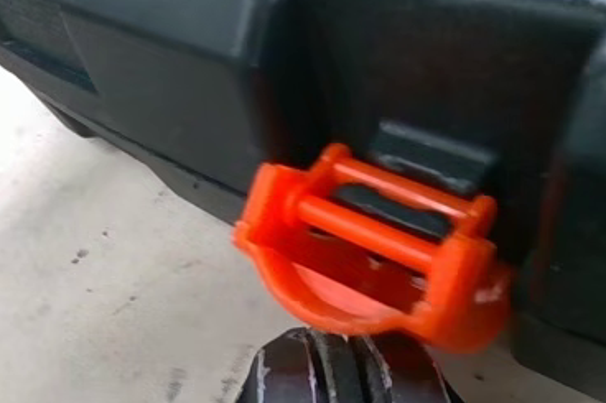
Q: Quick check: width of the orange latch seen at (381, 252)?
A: 0.018 m
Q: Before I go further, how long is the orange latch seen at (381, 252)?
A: 0.033 m
